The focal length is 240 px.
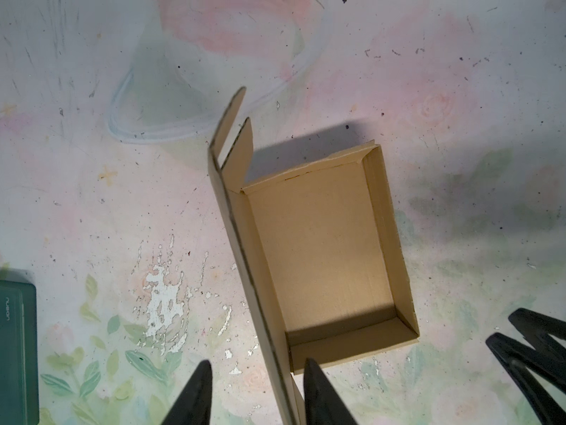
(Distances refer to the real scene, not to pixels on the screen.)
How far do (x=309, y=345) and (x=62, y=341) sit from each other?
1.073 ft

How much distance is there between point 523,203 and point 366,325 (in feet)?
0.73

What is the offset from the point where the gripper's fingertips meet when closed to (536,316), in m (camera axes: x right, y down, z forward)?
(0.177, 0.006, 0.085)

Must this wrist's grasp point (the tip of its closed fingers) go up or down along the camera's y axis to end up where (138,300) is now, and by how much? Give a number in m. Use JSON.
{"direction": "down", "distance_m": 0.047}

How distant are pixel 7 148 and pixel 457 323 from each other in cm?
59.0

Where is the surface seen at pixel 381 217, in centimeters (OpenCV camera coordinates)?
(10.9, 0.7, 28.5)

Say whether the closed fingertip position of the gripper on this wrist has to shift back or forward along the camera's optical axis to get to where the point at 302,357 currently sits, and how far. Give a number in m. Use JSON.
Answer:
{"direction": "forward", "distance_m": 0.185}

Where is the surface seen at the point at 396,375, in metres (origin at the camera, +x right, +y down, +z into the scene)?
(0.144, 0.197, 0.311)

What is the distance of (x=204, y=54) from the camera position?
274 millimetres

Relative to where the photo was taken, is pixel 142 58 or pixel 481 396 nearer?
pixel 142 58

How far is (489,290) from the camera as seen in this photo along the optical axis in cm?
31.4

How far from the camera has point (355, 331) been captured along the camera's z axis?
296mm

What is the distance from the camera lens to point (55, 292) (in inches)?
10.67

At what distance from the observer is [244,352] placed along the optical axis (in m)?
0.29

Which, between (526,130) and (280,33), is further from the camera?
(526,130)

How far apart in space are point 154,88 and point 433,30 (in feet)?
1.02

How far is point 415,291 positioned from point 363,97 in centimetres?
22.3

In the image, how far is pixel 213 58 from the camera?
0.904ft

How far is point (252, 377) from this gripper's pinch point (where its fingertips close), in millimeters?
255

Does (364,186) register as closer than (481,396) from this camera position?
Yes

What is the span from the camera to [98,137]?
0.879 feet

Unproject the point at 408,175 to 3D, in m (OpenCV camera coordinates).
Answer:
(0.142, -0.038, 0.299)

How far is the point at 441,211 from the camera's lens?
0.30 metres

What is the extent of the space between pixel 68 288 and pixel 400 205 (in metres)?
0.43

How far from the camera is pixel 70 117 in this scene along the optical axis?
265 millimetres
